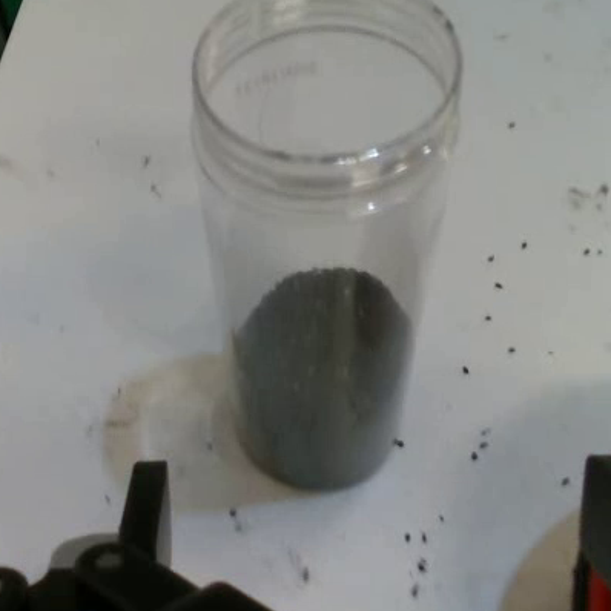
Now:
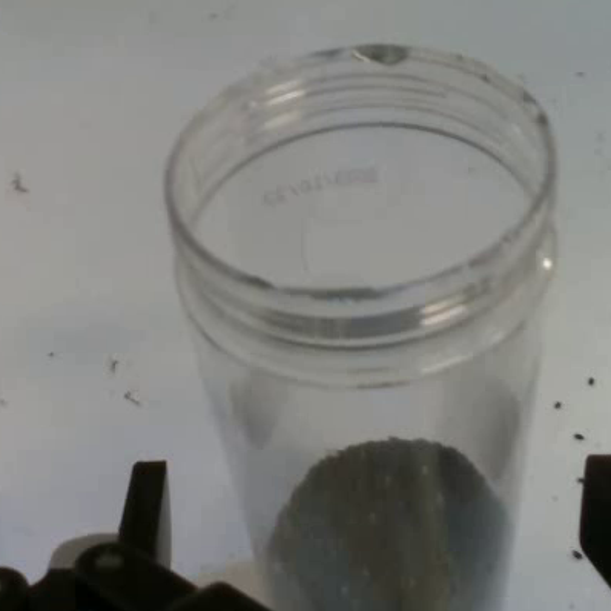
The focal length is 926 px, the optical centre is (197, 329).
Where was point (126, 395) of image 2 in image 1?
[152, 187]
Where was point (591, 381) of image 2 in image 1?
[524, 245]
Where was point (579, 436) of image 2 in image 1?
[499, 285]
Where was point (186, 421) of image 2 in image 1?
[195, 218]
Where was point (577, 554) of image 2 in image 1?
[467, 371]
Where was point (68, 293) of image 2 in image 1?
[120, 94]
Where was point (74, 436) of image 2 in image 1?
[104, 213]
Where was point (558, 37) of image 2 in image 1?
out of view
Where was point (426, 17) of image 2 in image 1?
out of view
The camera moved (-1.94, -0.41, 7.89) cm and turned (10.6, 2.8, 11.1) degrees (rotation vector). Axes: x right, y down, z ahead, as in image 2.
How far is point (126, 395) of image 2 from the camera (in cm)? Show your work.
Match in image 1: (152, 187)
Lens distortion: small
With the camera's turn undone = (152, 187) rotated by (-10.6, -2.8, -11.1) degrees = (97, 374)
Parallax in x = 97 - 126 = -29 px
Pixels from centre = 97 - 197 = -100 px
Depth = (focal length * move right - pixels from centre * move ahead) / parallax = (926 * (-1.94) - (-100) * 7.89) / (-29) = (-1796.44 - (-789)) / (-29) = -1007.44 / (-29) = 34.7 cm
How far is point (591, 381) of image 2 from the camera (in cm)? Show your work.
Match in image 1: (524, 245)
Lens distortion: small
With the camera's turn undone = (524, 245) rotated by (-10.6, -2.8, -11.1) degrees = (467, 360)
Parallax in x = 467 - 591 = -124 px
Pixels from centre = 467 - 197 = 270 px
Depth = (focal length * move right - pixels from centre * move ahead) / parallax = (926 * (-1.94) - 270 * 7.89) / (-124) = (-1796.44 - 2130.3) / (-124) = -3926.74 / (-124) = 31.7 cm
